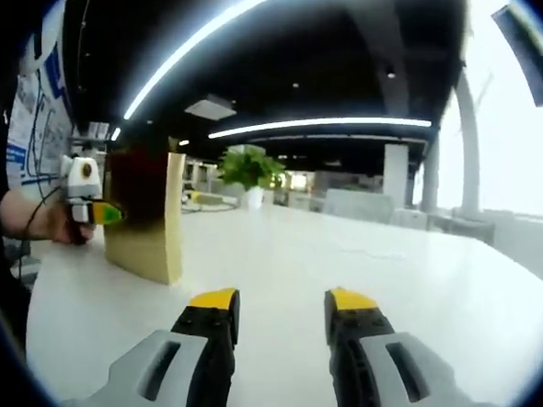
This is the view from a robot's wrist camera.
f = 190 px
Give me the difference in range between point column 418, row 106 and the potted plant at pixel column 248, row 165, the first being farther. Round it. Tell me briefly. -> By about 1.6 m.
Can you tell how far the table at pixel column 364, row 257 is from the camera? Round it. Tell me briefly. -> The camera is 0.4 m from the table at pixel column 364, row 257.
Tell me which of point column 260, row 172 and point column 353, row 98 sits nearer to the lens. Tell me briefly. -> Closer: point column 260, row 172
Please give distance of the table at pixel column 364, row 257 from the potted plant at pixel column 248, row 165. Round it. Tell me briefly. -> Somewhere around 0.7 m.
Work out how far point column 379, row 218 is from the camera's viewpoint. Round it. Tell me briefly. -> The camera is 1.0 m from point column 379, row 218.
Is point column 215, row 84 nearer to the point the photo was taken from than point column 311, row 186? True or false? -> true
